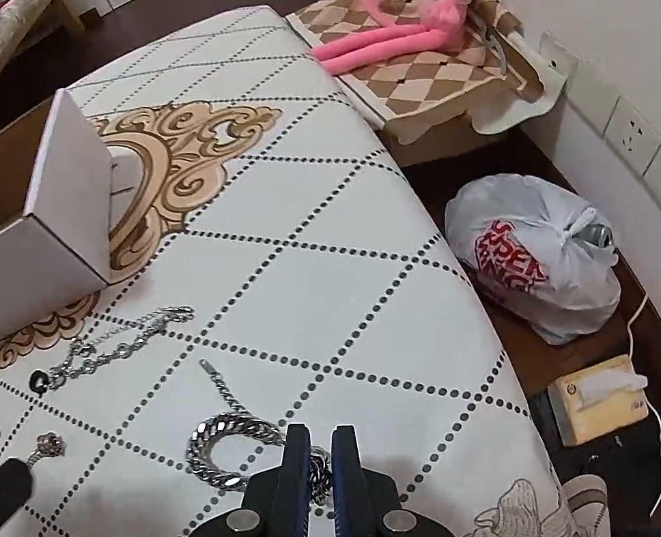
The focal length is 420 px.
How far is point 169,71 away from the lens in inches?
12.88

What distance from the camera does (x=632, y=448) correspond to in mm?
455

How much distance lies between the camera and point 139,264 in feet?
0.71

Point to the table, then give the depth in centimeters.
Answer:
[357, 275], 19.3 centimeters

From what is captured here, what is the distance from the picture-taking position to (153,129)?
11.10 inches

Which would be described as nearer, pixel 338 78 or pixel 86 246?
pixel 86 246

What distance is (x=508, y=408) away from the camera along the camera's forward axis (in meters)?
0.15

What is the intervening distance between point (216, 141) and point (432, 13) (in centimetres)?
47.8

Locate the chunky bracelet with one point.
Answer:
(220, 456)

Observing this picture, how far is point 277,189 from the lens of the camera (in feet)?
0.75

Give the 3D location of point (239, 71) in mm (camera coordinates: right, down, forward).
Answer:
(-70, -158, 303)

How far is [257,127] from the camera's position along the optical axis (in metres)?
0.26

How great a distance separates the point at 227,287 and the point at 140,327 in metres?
0.05

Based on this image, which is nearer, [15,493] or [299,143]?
[15,493]

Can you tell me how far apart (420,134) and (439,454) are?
0.53 metres

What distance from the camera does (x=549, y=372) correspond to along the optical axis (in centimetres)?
55.8

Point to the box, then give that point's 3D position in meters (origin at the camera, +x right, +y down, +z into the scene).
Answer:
(2, 275), at (-0.169, -0.003, 0.170)

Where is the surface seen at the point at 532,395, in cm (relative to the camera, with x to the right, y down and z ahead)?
(29.7, 17.6, 54.5)

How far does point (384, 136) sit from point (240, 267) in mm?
461

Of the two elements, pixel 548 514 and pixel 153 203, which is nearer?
pixel 548 514
